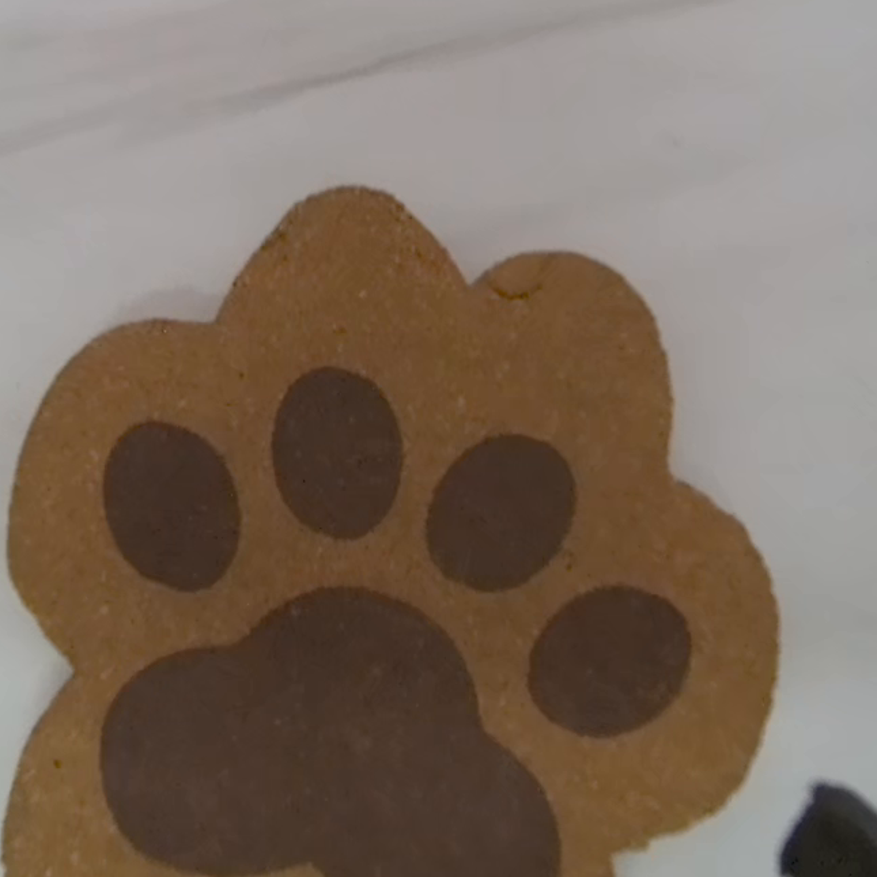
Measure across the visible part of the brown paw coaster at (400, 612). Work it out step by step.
Real size ≈ 11.7 cm
Edges: (9, 519), (740, 778)
Size in the image = √((740 - 9)² + (778 - 519)²) = 776 px
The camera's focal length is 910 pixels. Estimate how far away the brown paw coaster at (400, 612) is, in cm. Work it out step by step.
Depth = focal length × real size / size in the image = 910 × 11.7 / 776 = 13.7 cm
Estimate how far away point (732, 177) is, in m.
0.156
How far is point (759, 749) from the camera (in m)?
0.142
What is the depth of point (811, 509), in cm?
14.7
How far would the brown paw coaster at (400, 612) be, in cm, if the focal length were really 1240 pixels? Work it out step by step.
Depth = focal length × real size / size in the image = 1240 × 11.7 / 776 = 18.7 cm
